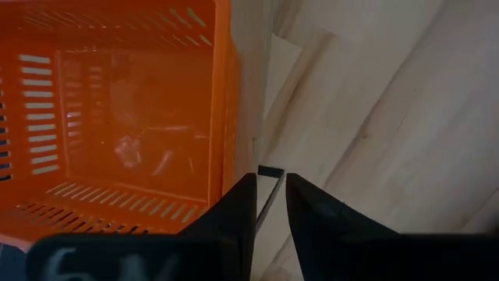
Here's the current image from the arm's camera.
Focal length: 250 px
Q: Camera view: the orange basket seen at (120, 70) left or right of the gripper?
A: left
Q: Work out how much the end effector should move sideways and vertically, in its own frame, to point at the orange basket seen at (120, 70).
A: left 129 mm / up 40 mm
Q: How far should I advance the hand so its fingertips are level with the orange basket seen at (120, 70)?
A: 139 mm
